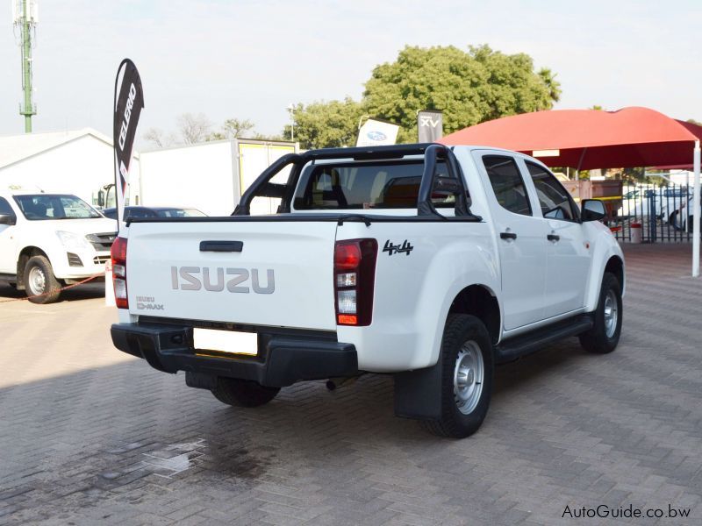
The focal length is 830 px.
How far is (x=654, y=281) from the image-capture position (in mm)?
13984

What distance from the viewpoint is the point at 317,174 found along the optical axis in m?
6.31

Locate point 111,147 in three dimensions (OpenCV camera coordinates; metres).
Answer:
(-14.76, -7.10, 50.94)

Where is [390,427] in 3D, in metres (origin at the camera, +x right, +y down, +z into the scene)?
(0.26, 1.10, 5.51)

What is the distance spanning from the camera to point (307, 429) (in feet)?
18.1

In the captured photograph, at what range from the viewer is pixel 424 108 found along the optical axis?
158 ft

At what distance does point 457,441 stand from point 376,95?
46.8 metres

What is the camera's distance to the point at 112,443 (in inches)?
207

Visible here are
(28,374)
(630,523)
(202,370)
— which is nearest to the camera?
(630,523)

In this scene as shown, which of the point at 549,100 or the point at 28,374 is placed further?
the point at 549,100

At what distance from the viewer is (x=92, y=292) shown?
1488 centimetres

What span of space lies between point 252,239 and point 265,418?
1.76 meters

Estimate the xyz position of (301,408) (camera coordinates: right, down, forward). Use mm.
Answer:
(-362, 1066, 6043)

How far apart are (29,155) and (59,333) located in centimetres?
3907

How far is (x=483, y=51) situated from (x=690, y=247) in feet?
105

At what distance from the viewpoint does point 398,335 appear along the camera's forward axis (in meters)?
4.41

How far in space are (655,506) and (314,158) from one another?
137 inches

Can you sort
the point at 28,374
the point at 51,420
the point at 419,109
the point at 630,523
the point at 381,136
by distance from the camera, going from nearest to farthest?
the point at 630,523 < the point at 51,420 < the point at 28,374 < the point at 381,136 < the point at 419,109

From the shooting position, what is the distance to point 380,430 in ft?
17.9

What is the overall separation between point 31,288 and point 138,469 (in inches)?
381

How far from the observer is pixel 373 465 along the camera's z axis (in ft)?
15.5

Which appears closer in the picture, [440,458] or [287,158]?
[440,458]

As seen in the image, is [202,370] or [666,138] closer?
[202,370]
